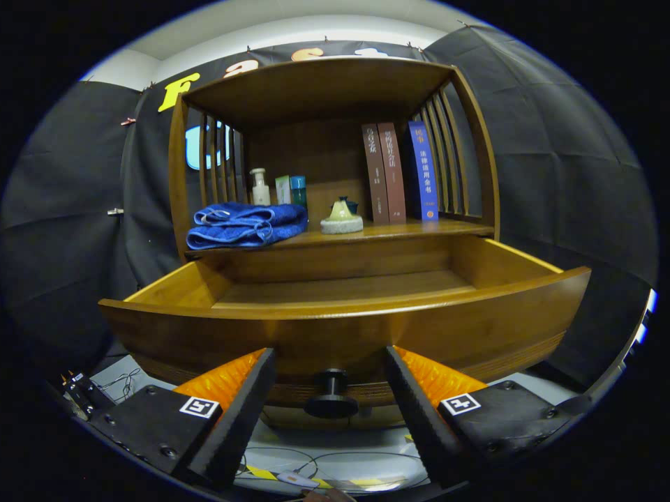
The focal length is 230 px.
Operator: Figure out the depth difference between the spot at pixel <503, 153> and the closer spot at pixel <381, 252>
Robot: About 230 mm.
Operator: Answer this for the image: the single wooden drawer near <345, 328> closer to the camera than the spot at pixel <419, 101>? Reply YES or NO.
Robot: YES.
Operator: Tell me the distance from the viewpoint to the spot at pixel <201, 321>.
Robot: About 126 mm.
